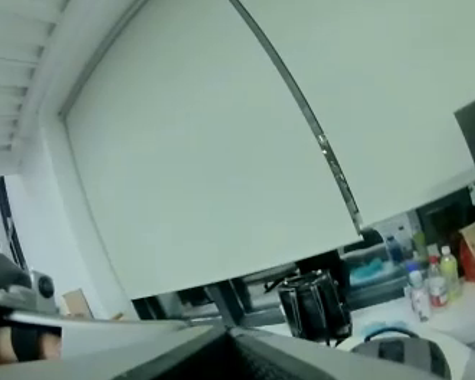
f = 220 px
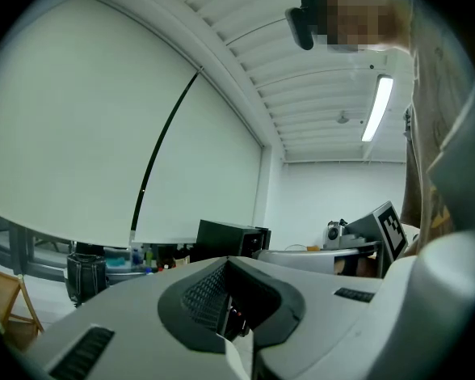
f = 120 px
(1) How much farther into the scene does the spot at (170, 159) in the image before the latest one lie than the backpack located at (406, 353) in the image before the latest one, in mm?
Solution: 779 mm
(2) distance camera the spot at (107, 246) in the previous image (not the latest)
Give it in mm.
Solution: 1527 mm
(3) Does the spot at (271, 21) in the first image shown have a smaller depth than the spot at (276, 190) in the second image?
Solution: yep
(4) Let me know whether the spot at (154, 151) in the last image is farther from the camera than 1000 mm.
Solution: nope
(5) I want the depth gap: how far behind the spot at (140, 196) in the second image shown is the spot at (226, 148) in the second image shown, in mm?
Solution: 751 mm
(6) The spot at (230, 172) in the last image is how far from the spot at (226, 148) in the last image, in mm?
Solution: 300 mm
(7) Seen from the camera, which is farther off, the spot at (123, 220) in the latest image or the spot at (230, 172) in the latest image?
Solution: the spot at (230, 172) in the latest image
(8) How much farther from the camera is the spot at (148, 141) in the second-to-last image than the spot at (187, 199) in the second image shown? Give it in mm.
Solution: 194 mm
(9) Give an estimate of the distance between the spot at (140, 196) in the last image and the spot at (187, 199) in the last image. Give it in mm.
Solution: 387 mm
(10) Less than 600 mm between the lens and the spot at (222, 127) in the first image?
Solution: nope
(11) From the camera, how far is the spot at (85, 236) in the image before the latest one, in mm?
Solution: 1467 mm
